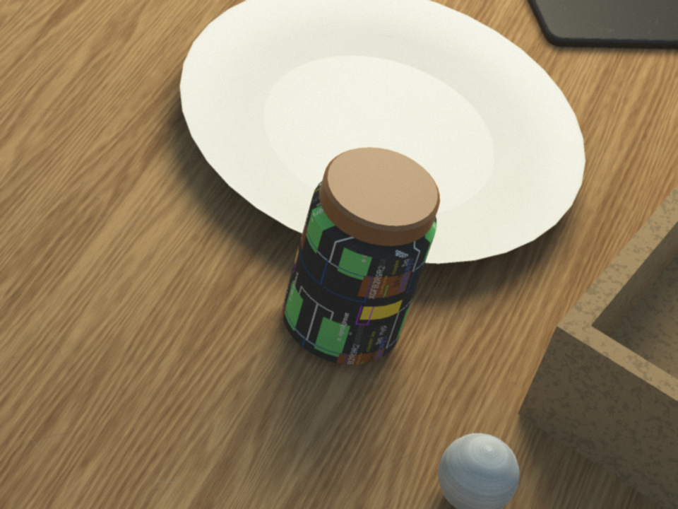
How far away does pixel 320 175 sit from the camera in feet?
3.465

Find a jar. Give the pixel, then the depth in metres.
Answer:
(361, 255), 0.888 metres

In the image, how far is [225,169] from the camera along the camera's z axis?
101.9cm

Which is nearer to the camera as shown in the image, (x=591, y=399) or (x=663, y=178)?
(x=591, y=399)

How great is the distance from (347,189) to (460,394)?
14.7cm

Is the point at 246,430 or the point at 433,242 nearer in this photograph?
the point at 246,430

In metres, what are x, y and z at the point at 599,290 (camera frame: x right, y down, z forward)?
(0.143, 0.020, 0.931)

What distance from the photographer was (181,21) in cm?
114.1

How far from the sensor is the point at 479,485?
871 mm

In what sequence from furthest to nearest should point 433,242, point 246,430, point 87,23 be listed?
point 87,23, point 433,242, point 246,430

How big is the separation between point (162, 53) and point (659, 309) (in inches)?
14.26

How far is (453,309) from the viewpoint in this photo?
100.4 centimetres

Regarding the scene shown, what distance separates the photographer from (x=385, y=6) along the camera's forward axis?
1.172 metres

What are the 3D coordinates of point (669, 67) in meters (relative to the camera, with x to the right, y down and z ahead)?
(0.238, -0.135, 1.221)

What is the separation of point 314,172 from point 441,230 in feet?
0.292

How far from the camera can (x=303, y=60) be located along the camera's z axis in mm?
1131

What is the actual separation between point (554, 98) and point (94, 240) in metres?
0.338

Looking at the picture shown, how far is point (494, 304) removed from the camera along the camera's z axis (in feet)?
3.328
